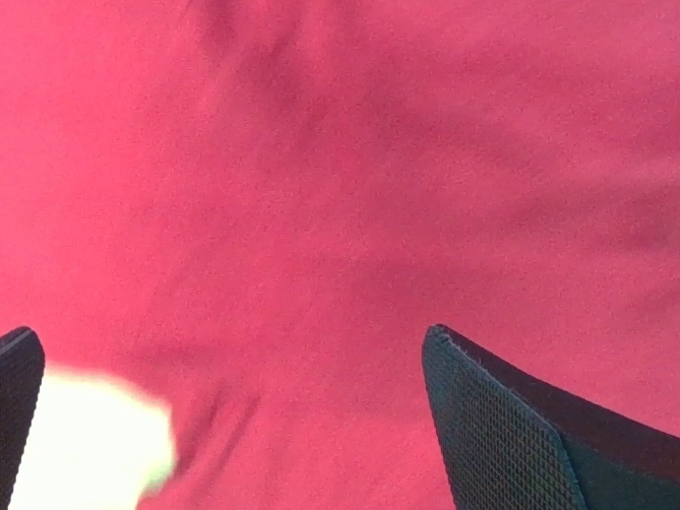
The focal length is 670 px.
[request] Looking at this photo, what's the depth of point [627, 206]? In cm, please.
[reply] around 22.7 centimeters
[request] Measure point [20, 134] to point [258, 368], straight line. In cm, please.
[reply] around 14.4 centimeters
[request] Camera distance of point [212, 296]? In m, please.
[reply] around 0.272 meters
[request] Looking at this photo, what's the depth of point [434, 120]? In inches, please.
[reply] around 9.2 inches
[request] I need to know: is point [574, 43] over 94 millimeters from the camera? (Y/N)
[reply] Y
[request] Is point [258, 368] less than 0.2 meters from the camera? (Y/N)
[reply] N
